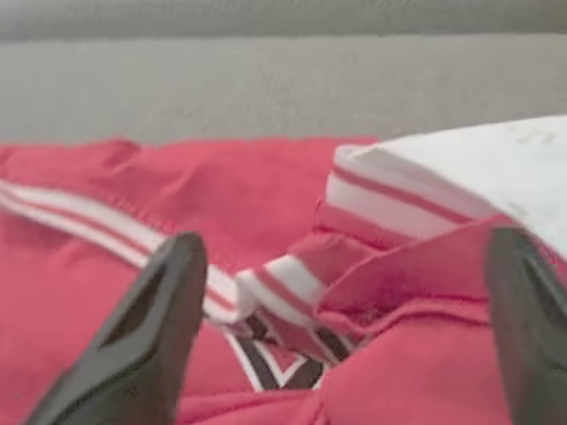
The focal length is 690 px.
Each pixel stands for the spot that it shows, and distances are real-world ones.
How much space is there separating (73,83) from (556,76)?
250 millimetres

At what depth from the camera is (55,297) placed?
0.730 ft

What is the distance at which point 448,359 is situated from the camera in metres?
0.153

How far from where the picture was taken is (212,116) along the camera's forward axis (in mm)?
326

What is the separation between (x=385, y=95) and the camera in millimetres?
326

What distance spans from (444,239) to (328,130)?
5.61 inches

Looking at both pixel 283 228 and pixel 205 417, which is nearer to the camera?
pixel 205 417

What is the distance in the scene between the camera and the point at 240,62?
381 millimetres

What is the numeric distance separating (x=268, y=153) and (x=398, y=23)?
0.321 meters

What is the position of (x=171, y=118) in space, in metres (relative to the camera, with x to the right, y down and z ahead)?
(-0.052, -0.045, 0.328)

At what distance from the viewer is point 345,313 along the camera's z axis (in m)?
0.184

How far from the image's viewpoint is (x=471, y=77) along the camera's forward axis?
335 millimetres

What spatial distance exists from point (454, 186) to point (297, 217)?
7.0 cm

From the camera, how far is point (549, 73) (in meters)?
0.333

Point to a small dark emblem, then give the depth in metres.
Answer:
[277,359], 0.189 metres

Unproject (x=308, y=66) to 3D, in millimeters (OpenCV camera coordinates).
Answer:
(14, -78, 364)
